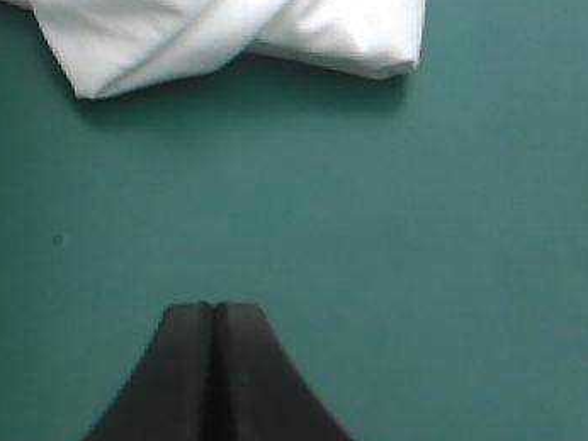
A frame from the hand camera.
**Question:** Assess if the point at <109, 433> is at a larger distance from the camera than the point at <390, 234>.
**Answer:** no

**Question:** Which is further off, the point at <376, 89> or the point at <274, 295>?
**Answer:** point at <376, 89>

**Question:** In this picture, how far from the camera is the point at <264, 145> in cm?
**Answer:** 35.7

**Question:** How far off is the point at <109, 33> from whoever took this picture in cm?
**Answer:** 35.0

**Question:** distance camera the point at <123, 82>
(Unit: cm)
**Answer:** 35.2

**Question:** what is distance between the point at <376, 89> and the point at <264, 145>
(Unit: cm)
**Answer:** 5.8

